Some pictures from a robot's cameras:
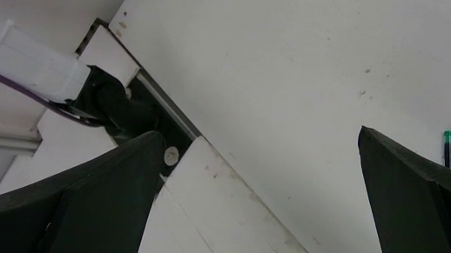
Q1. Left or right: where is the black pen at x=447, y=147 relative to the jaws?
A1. Confirmed: right.

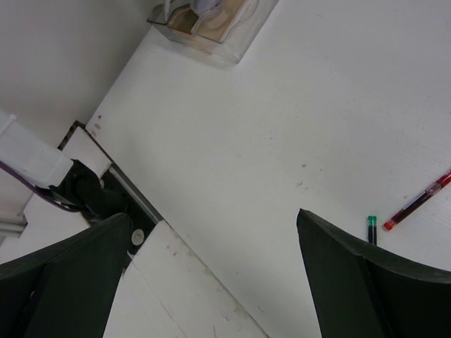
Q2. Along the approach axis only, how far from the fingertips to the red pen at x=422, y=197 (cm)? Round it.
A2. 11 centimetres ahead.

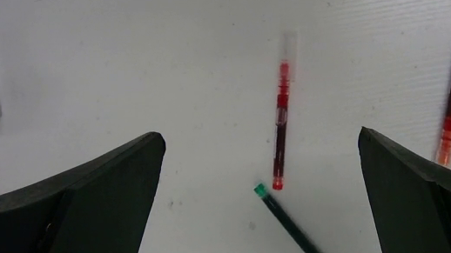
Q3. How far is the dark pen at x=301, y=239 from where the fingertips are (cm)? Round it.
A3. approx 19 centimetres

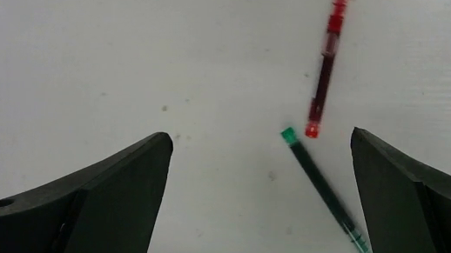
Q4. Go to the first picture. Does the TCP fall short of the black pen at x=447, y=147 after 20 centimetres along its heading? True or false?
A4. False.

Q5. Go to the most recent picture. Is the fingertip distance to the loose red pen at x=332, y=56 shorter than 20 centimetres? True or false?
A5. True.

